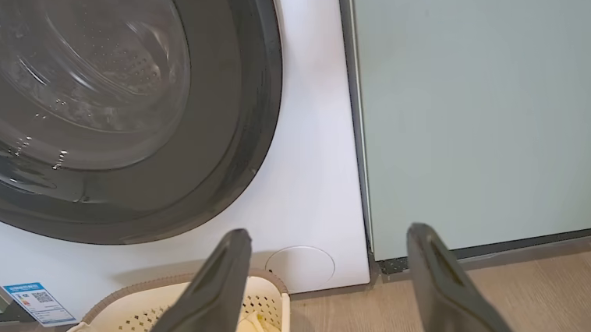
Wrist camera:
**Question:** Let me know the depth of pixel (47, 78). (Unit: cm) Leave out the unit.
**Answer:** 45.4

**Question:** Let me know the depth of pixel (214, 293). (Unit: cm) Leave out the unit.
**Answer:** 8.0

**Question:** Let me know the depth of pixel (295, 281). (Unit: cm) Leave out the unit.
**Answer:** 62.5

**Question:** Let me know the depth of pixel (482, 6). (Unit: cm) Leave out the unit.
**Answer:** 38.3

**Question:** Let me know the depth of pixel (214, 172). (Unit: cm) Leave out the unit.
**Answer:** 45.0

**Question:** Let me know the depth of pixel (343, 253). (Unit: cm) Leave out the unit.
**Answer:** 58.7

